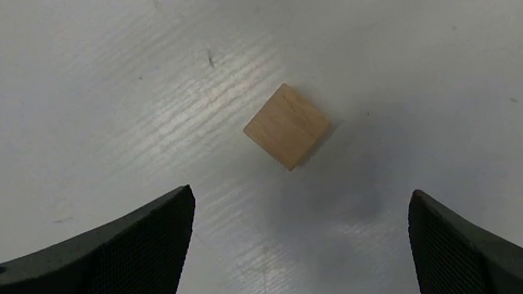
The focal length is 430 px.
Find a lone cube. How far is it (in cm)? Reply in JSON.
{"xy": [286, 126], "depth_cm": 19.8}
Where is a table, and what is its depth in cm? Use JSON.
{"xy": [101, 14], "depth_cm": 21.6}
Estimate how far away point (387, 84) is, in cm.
22.5
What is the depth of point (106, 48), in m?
0.22
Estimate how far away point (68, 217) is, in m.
0.23
